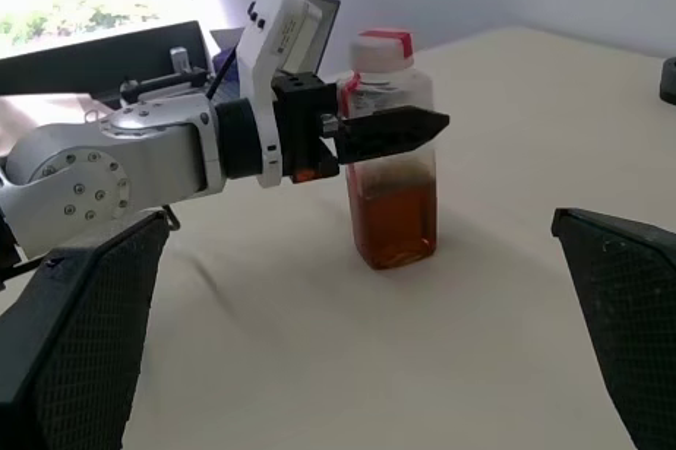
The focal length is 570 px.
Is a gripper opening of 0.02m too small to fit around the cap at (379, 50)?

yes

Along the camera's axes, how far is it from the cap at (379, 50) to the bottle at (392, 189) in each of left/right, up/down and forward/back?

0.013m to the right, then 0.086m down, then 0.030m forward

